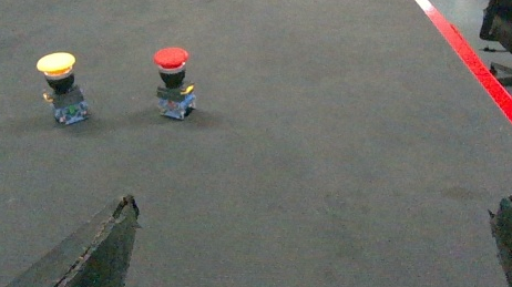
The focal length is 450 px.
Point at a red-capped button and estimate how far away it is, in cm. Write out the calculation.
Pixel: (172, 58)
Opposite edges: (153, 58), (187, 58)
Size in the image = 187 - 153 = 34 px
Physical size: about 4.0 cm
Depth = focal length * physical size / size in the image = 450 * 4.0 / 34 = 52.9 cm
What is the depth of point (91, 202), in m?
0.412
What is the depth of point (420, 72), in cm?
66.5
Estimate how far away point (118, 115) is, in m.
0.540
